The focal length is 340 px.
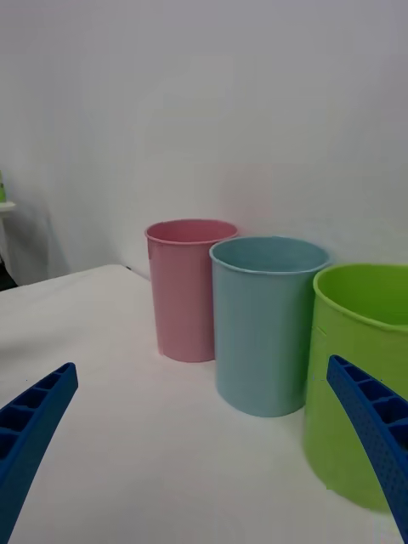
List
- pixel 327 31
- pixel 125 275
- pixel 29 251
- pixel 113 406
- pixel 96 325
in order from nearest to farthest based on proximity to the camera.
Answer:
pixel 327 31 → pixel 113 406 → pixel 96 325 → pixel 125 275 → pixel 29 251

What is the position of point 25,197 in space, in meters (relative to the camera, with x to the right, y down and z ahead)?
(-0.967, -0.425, 1.827)

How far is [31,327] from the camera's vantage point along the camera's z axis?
719mm

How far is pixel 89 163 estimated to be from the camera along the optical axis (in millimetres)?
1066

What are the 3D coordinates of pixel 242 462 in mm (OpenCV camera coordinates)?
(52, 231, 406)

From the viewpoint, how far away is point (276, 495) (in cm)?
36.7

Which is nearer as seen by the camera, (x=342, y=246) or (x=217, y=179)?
(x=342, y=246)

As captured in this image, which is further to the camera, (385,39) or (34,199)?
(34,199)

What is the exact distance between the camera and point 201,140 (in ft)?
2.10

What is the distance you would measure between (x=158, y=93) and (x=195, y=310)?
18.71 inches

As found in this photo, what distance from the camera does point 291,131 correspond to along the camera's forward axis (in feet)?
1.60

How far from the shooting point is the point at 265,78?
49.8cm

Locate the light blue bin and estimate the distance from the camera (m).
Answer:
[264, 324], 0.416 m

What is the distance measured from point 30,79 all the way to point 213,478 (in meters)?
1.49

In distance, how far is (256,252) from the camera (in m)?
0.53

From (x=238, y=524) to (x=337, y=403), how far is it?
6.37 inches

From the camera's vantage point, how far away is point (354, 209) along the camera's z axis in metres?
0.45

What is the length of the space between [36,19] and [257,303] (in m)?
1.25
